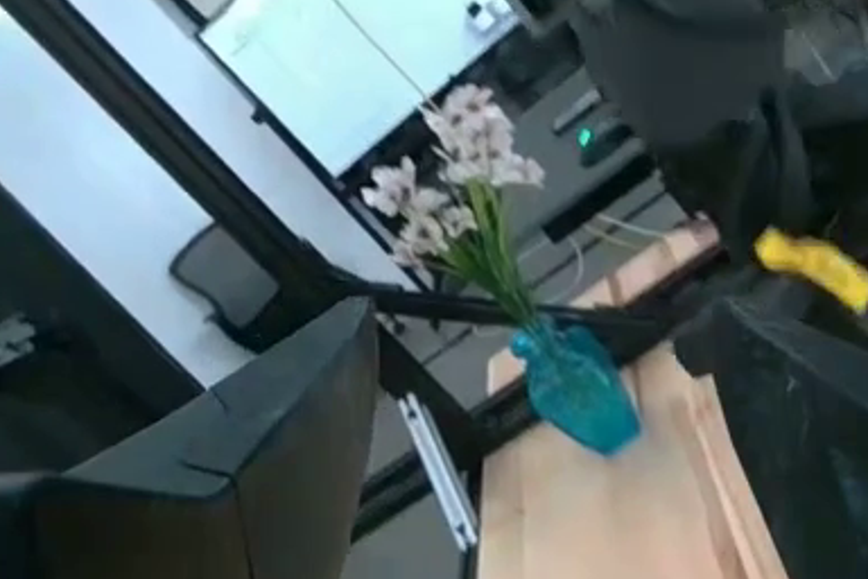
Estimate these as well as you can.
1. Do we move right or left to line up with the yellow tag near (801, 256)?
right
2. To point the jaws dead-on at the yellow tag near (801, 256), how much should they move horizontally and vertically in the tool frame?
Move 11.0 cm right and 6.4 cm down.
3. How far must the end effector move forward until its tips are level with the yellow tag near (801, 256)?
I'd say 16.4 cm.
